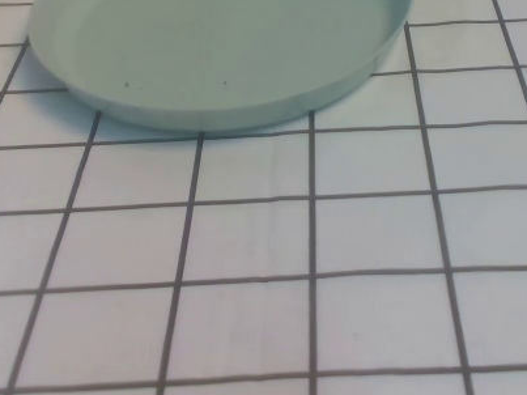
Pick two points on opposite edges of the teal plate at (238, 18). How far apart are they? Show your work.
True size ≈ 18.8 cm
Edge pixels: (29, 20), (403, 20)
Size in pixels = 403 − 29 = 374 px
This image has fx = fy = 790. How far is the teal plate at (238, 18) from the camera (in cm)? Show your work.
Distance = focal length × true size / size in pixels = 790 × 18.8 / 374 = 39.7 cm
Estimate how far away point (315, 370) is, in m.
0.268
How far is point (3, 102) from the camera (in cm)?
38.2
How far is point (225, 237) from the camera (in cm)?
31.4
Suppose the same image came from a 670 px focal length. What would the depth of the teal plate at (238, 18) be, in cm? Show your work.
Distance = focal length × true size / size in pixels = 670 × 18.8 / 374 = 33.7 cm
